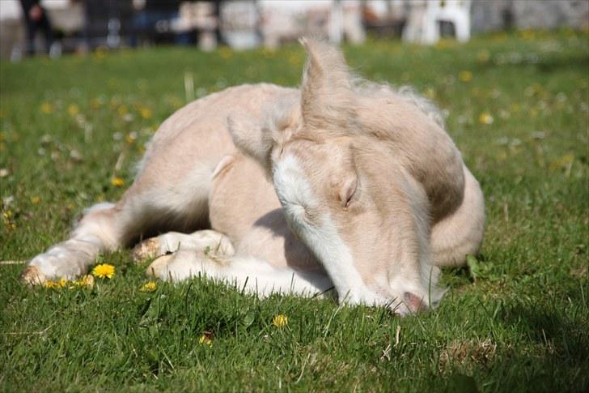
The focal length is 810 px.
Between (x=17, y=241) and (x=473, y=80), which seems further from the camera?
(x=473, y=80)

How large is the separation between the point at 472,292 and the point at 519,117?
16.6ft

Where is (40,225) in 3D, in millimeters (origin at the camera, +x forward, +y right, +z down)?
(5137, -1605, 184)

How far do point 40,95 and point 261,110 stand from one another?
8204mm

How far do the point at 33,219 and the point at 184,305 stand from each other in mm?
2130

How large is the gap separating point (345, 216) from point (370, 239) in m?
0.14

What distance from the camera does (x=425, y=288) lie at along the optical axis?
3703 millimetres

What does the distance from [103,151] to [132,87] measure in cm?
509

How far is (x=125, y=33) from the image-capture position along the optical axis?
23656 mm

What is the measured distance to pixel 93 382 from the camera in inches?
112

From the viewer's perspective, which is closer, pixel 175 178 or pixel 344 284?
pixel 344 284

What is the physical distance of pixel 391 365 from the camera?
9.76ft

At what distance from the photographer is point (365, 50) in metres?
17.0

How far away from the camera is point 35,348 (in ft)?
10.1

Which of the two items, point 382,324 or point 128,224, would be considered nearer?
point 382,324

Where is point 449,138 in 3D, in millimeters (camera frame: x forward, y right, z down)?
(4312, 820, -308)

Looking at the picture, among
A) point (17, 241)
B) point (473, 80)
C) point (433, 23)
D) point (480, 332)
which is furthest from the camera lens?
point (433, 23)

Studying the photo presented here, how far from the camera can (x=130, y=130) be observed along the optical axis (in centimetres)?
844

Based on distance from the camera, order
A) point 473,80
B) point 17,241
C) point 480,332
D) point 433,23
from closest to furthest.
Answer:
point 480,332, point 17,241, point 473,80, point 433,23

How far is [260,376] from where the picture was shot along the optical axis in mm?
2883

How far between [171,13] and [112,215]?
21500 mm

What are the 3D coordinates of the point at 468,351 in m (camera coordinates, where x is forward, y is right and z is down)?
(3.07, 0.65, 0.58)

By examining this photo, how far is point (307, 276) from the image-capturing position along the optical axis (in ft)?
13.0
